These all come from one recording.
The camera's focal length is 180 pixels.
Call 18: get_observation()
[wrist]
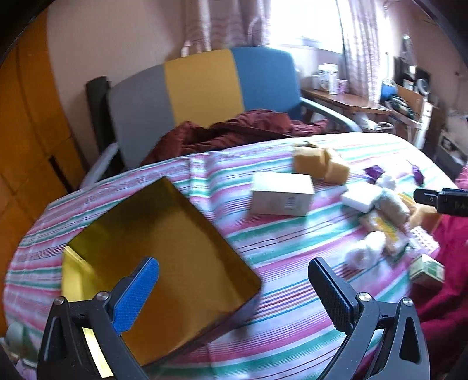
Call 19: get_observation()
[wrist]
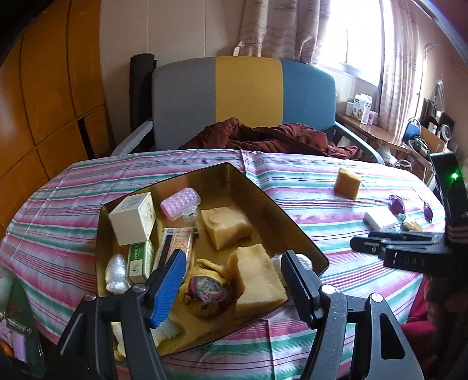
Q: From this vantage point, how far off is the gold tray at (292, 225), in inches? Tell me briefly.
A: Roughly 9.5in from the viewpoint.
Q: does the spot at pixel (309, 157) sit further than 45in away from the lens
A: Nope
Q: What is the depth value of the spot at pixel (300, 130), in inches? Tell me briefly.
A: 24.6in, roughly.
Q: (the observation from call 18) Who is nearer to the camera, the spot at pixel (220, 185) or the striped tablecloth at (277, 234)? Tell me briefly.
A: It's the striped tablecloth at (277, 234).
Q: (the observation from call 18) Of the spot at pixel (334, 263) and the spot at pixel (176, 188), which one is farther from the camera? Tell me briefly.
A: the spot at pixel (176, 188)
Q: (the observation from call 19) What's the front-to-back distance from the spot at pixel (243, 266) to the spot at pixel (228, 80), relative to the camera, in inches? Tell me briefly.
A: Around 24.7in, I think.
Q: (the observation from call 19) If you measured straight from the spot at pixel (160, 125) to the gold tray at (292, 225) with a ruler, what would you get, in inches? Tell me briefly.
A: They're about 38.6in apart.
